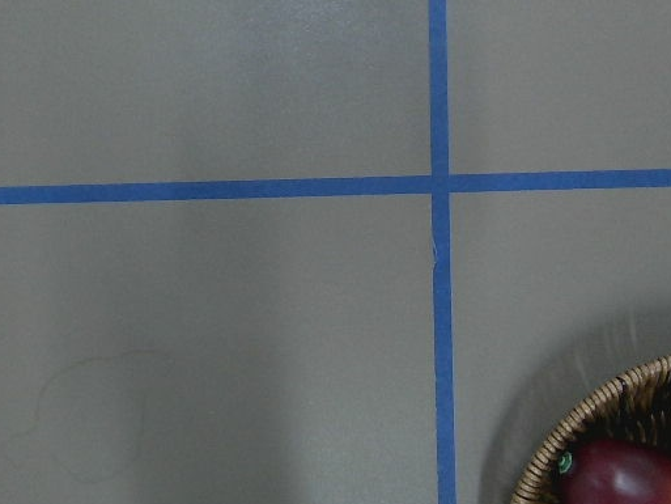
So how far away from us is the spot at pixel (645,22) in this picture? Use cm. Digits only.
34.4
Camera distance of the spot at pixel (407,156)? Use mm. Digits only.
342
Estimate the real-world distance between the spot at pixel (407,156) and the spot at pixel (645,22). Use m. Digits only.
0.152
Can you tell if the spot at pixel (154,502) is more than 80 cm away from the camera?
No
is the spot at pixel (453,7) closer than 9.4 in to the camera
No
